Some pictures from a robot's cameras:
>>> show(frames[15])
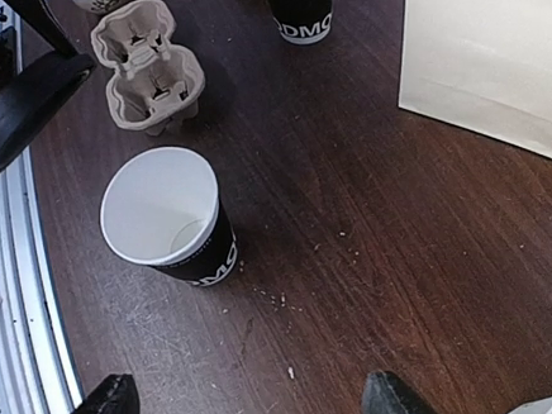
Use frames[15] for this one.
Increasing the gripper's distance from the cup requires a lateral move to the right.
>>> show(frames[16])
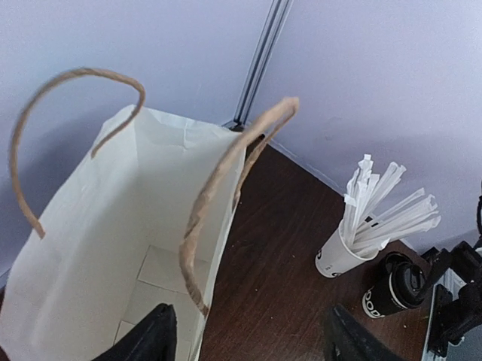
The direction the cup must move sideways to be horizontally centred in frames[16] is left.
